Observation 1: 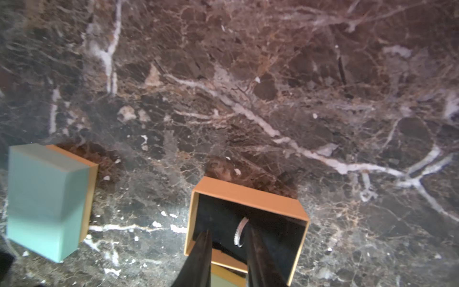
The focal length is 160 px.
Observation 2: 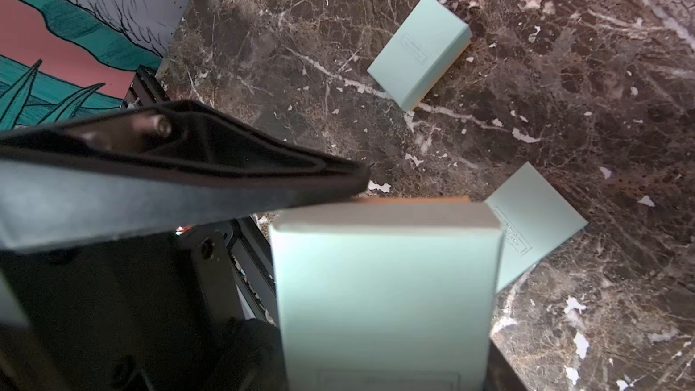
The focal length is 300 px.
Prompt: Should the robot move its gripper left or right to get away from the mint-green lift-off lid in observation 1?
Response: right

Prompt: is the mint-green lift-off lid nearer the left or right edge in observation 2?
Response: right

